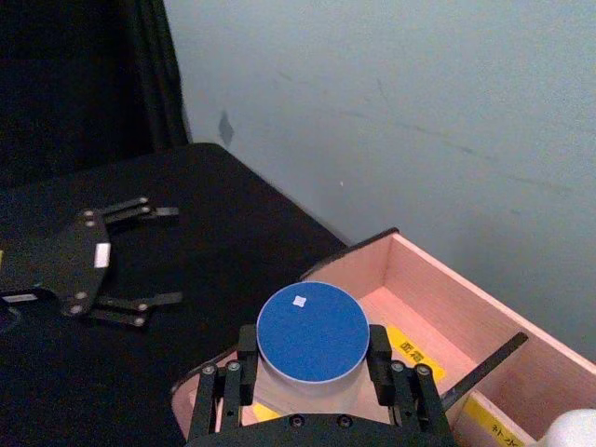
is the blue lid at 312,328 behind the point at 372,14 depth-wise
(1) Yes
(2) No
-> (2) No
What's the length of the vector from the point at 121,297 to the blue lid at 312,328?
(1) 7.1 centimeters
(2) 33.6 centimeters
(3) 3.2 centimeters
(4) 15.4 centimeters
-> (2) 33.6 centimeters
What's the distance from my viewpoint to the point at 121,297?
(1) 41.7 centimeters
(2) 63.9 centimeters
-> (1) 41.7 centimeters
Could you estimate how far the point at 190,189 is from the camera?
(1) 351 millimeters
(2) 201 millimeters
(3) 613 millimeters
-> (3) 613 millimeters
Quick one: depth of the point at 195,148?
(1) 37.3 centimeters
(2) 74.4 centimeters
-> (2) 74.4 centimeters
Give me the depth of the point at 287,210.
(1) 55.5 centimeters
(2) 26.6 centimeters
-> (1) 55.5 centimeters
